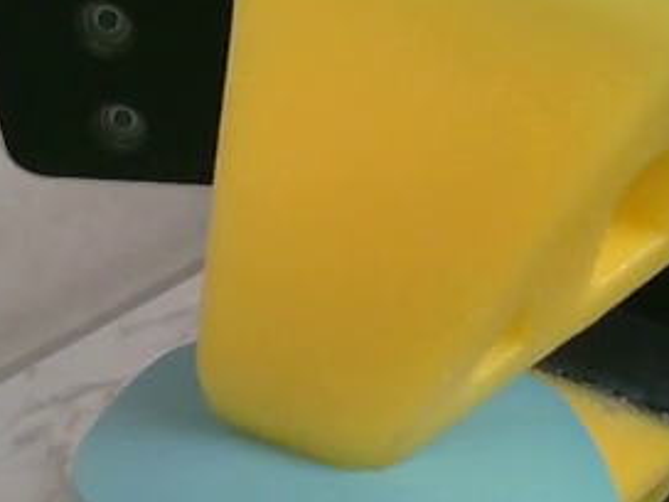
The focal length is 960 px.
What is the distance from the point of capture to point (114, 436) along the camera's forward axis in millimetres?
69

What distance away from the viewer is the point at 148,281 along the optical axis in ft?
2.81

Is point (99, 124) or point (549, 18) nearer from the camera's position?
point (549, 18)

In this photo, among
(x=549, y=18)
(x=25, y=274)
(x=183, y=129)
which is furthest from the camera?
(x=25, y=274)

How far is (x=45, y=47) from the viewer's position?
0.14m

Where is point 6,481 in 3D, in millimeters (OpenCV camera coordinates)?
(-205, 143, 588)

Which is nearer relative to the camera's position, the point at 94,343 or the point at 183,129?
the point at 183,129

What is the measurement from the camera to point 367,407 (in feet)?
0.20

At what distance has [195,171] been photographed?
0.15 metres

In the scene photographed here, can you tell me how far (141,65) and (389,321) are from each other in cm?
9.5

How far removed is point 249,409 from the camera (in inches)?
2.59

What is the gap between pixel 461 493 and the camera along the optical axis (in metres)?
0.06

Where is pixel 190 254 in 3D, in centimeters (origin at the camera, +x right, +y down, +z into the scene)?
(-13.5, 0.4, 90.5)

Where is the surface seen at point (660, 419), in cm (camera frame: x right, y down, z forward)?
(4.3, 2.2, 12.6)

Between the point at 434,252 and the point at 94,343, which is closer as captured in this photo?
the point at 434,252

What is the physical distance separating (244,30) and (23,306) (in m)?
0.72

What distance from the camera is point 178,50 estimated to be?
0.14 metres

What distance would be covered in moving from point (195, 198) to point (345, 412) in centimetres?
83.9

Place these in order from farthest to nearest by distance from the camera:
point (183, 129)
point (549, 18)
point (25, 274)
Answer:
point (25, 274), point (183, 129), point (549, 18)

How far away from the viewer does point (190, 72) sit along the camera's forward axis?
0.14m
